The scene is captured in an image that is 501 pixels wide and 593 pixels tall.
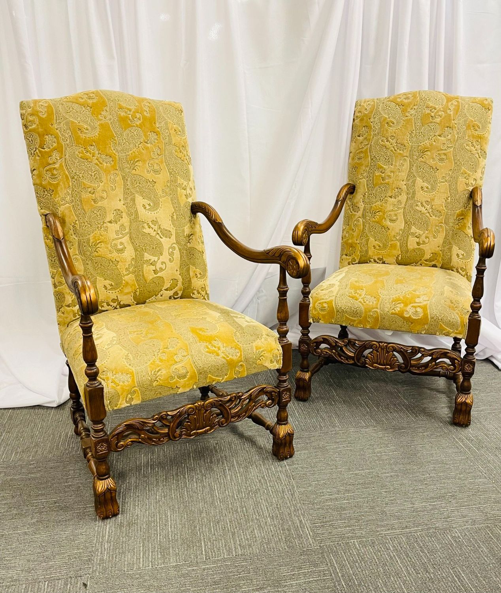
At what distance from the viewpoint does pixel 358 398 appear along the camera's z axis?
2322 millimetres

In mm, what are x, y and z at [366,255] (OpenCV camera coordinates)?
(554, -197, 2455)

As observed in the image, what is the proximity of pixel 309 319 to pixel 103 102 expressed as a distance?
116cm

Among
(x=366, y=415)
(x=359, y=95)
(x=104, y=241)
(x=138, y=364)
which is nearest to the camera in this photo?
(x=138, y=364)

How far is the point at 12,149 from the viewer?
7.36ft

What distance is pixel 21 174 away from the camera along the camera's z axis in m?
2.28

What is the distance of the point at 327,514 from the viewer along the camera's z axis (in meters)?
1.59

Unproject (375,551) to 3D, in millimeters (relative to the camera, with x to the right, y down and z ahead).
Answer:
(352, 715, 1444)

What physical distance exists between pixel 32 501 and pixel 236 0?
2.27m

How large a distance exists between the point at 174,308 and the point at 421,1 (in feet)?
6.37

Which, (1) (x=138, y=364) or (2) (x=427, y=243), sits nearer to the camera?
(1) (x=138, y=364)

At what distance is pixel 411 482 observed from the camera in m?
1.73

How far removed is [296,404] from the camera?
2277 millimetres

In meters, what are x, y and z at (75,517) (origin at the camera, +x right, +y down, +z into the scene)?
(-0.54, 0.68, 1.58)

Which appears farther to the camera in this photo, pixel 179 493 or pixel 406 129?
pixel 406 129

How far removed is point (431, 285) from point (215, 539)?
1.25m

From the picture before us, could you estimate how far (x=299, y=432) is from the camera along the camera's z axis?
205 cm

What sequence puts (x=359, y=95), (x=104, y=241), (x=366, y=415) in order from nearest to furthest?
1. (x=104, y=241)
2. (x=366, y=415)
3. (x=359, y=95)

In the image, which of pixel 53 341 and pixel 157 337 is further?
pixel 53 341

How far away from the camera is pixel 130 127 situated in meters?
1.86

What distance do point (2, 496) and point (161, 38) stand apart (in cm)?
201

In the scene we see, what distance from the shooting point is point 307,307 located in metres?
2.16

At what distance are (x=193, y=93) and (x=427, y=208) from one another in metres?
1.21
